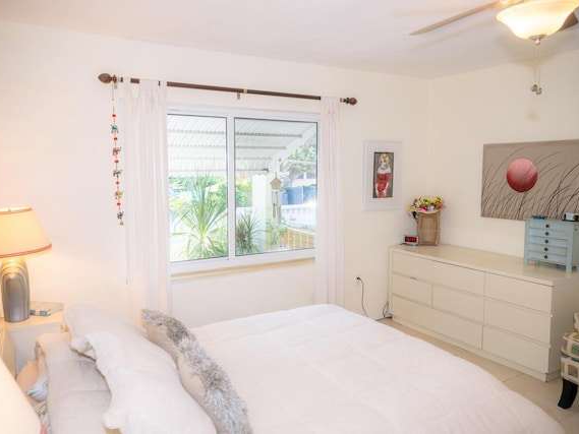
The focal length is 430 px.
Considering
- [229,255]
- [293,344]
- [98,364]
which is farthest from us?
[229,255]

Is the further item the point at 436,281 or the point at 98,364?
the point at 436,281

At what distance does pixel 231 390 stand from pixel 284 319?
1127mm

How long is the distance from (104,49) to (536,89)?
271cm

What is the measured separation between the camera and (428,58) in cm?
360

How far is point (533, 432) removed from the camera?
1.80 m

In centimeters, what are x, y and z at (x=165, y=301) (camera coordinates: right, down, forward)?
(-94, 64, 322)

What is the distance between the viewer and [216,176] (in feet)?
11.8

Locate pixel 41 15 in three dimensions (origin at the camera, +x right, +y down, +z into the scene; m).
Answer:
(-1.50, -1.22, 2.59)

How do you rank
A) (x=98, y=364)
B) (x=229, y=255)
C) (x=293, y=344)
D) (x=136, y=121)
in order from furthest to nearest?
(x=229, y=255) > (x=136, y=121) > (x=293, y=344) > (x=98, y=364)

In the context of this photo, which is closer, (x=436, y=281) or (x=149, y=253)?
(x=149, y=253)

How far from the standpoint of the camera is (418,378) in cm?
198

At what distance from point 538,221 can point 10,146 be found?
12.6ft

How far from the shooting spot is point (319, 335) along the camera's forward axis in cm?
249

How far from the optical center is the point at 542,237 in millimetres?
3332

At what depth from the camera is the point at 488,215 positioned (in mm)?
4029

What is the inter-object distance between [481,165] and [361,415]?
316cm

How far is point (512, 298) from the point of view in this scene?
3.30 m

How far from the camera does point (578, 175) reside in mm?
3371

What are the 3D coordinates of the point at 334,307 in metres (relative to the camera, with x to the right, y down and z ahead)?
(0.31, 0.64, 2.99)

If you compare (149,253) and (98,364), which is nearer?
(98,364)

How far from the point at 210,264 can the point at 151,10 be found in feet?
6.36

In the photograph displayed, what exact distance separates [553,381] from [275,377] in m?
2.41
